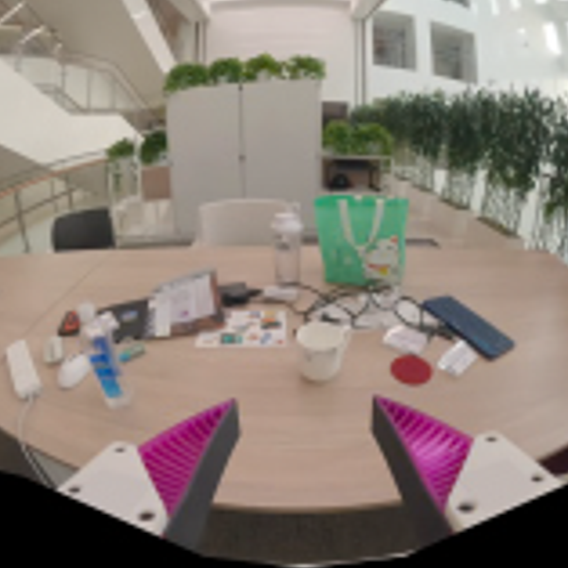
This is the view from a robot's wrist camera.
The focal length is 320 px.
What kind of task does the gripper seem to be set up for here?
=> Picking up or tidying tabletop items
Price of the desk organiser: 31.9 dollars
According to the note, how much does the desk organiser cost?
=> The desk organiser costs 31.9 dollars.
Given 100 cm, is the surface at (530, 132) nearer the camera than that?
=> No
By what amount is the surface at (522, 316) deeper than the spot at pixel (262, 428), in cm?
=> Approx. 24 cm
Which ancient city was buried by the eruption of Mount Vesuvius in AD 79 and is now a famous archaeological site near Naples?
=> Pompeii
The surface at (493, 135) or the surface at (312, 522): which one is farther away from the camera?
=> The surface at (493, 135)
Checking: how far is the spot at pixel (262, 428) from the surface at (493, 135), in cm?
=> Approx. 350 cm
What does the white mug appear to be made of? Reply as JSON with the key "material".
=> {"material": "ceramic"}
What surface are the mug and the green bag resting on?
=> A light wooden table
